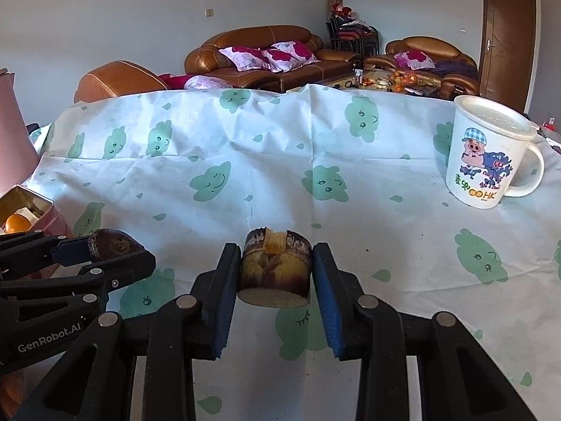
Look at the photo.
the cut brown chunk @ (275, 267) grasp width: 2.9 centimetres
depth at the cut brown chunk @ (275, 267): 10.4 centimetres
